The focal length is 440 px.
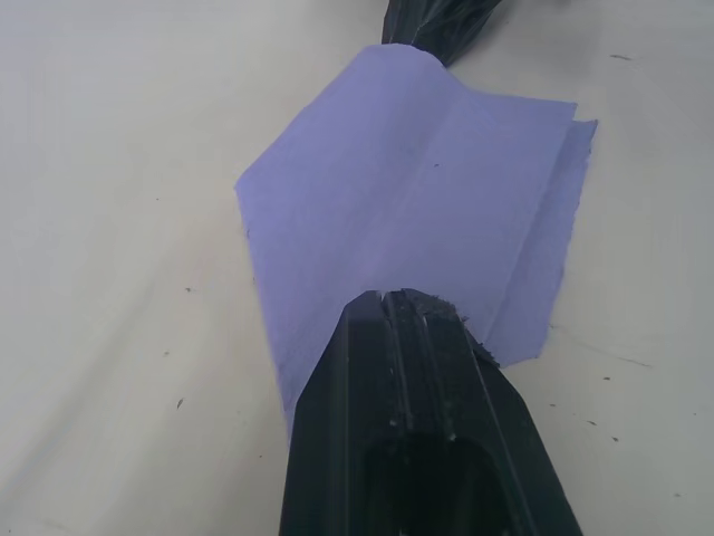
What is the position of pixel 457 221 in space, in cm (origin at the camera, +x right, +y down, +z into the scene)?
(2.5, -1.1, 10.9)

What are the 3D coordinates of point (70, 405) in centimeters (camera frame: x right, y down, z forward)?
(-6.4, 3.1, 9.7)

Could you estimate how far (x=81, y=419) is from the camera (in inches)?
3.75

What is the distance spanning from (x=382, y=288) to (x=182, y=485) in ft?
0.188

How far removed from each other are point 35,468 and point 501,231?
11.6 cm

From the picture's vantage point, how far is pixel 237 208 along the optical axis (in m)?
0.118

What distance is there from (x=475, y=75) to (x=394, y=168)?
0.180 feet

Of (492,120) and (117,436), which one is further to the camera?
(492,120)

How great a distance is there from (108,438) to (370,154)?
0.092 m

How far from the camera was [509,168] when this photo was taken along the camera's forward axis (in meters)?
0.117

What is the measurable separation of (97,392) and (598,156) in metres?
0.140

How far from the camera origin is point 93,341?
105 millimetres

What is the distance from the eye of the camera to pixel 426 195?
11.4cm

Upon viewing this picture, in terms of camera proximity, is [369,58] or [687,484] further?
[369,58]

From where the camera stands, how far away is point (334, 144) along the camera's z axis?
0.124 meters

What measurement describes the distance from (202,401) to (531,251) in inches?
3.23

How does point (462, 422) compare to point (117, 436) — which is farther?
point (117, 436)

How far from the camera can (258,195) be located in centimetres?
11.8

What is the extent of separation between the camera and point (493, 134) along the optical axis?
0.407ft

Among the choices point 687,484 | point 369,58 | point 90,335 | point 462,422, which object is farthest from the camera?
point 369,58

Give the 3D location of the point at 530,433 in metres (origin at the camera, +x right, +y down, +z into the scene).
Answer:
(0.024, 0.023, 0.060)

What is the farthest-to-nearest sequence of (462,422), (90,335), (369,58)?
(369,58) > (90,335) > (462,422)

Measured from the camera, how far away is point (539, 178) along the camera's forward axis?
11.5 centimetres
